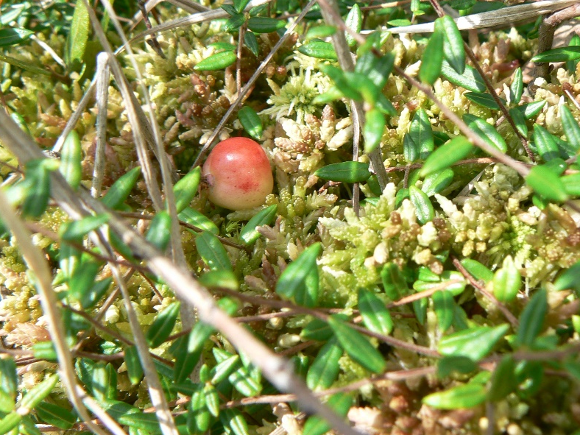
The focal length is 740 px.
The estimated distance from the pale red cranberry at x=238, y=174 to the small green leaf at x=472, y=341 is 0.05 m.
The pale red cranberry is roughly 0.01 m across.
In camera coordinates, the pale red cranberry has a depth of 0.12 m.
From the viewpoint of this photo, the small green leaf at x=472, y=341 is 0.08 m away.
